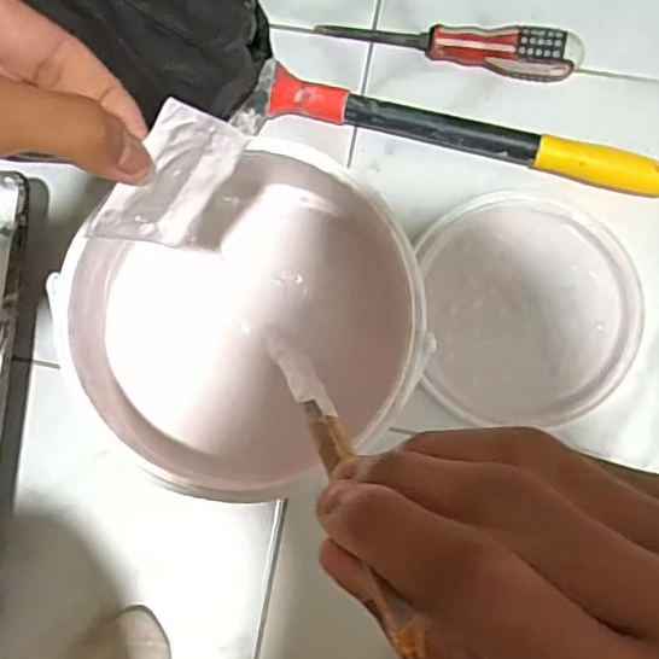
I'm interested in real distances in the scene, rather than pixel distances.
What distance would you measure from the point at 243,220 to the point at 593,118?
301 millimetres

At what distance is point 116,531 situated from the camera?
510 mm

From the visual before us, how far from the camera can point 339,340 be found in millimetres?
386

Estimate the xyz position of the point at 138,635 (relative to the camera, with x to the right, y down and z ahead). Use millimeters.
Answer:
(-134, 215, 475)

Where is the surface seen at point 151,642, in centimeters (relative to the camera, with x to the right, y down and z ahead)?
(-12.5, 22.0, 47.5)

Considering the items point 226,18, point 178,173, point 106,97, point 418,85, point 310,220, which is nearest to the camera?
point 106,97

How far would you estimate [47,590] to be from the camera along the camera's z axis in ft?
1.645

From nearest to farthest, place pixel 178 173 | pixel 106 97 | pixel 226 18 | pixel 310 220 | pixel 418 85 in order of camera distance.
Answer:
pixel 106 97
pixel 178 173
pixel 310 220
pixel 226 18
pixel 418 85

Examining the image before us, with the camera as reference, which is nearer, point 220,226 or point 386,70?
point 220,226

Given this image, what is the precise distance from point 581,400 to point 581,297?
76 millimetres

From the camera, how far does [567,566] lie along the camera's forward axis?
0.140 metres

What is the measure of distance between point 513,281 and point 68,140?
380 mm

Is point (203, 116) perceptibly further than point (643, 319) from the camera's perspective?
No

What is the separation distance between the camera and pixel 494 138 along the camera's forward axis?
0.500 meters

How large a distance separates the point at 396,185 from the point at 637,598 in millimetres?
423

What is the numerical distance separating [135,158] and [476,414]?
0.345 metres

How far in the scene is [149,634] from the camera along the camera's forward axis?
1.566 ft

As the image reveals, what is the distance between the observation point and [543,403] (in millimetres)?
496

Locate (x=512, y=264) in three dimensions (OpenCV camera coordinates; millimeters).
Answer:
(138, -49, 511)

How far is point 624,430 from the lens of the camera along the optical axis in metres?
0.492

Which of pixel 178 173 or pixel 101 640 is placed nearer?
pixel 178 173

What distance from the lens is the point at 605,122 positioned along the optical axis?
522mm

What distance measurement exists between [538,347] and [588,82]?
20.7 cm
